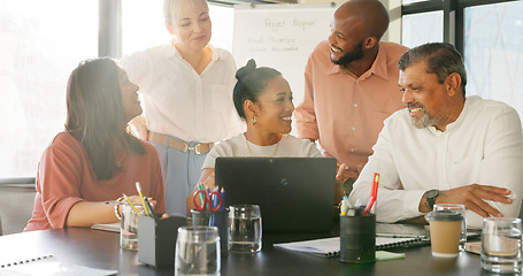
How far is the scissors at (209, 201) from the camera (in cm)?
154.8
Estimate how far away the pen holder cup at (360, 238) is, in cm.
146.3
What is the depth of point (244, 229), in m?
1.615
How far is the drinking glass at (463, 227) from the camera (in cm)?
169.0
